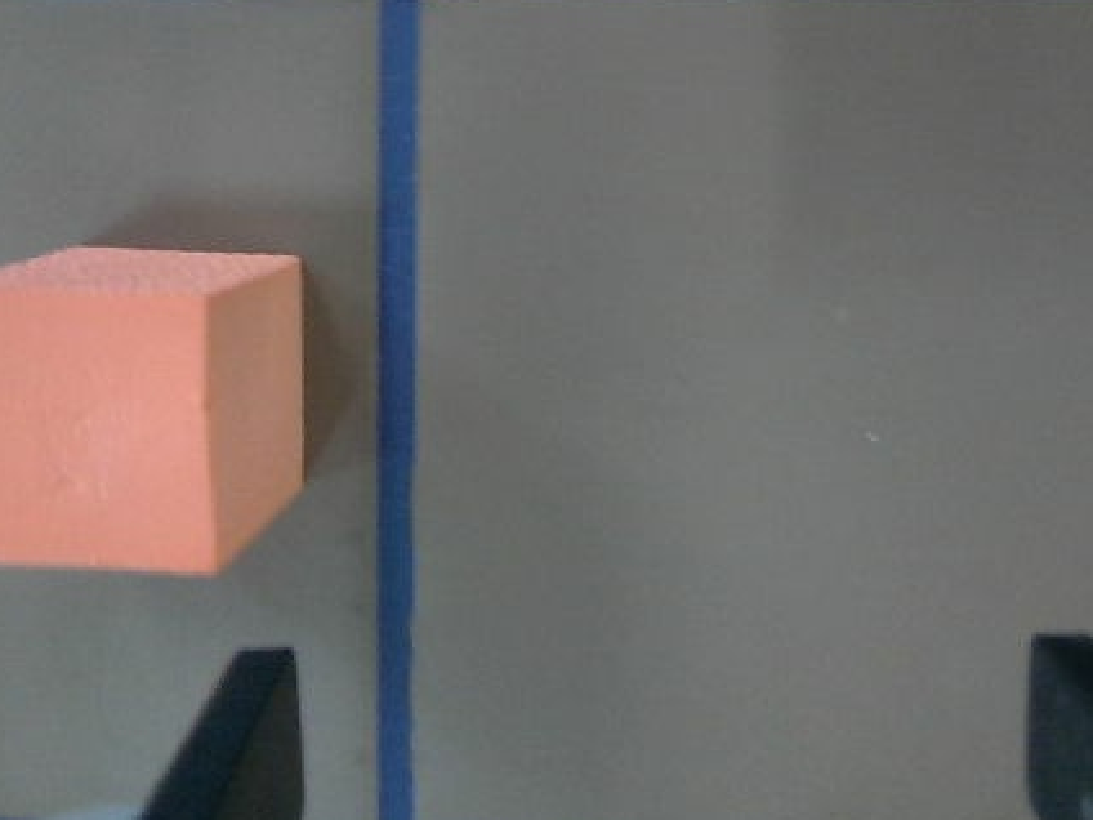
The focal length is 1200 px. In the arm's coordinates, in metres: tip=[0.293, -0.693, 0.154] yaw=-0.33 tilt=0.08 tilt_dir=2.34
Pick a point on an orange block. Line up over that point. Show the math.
Orange block: pixel (125, 377)
Going straight down, the gripper lands at: (659, 425)
Gap right in the image ≈ -0.110 m
Gap up in the image ≈ 0.025 m
Image right, in the arm's axes = (cos(yaw), sin(yaw)) = (cos(-0.33), sin(-0.33)) = (0.946, -0.324)
Image up, in the arm's axes = (-sin(yaw), cos(yaw)) = (0.324, 0.946)
Move = gap right · image right + gap up · image up = -0.110 · (0.946, -0.324) + 0.025 · (0.324, 0.946) = (-0.096, 0.059) m
New position = tip + move = (0.293, -0.693) + (-0.096, 0.059) = (0.197, -0.634) m
Length of the move = √((-0.096)² + 0.059²) = 0.113 m
Lined up before the move (within 0.02 m)? 0.113 ≥ 0.02, so no
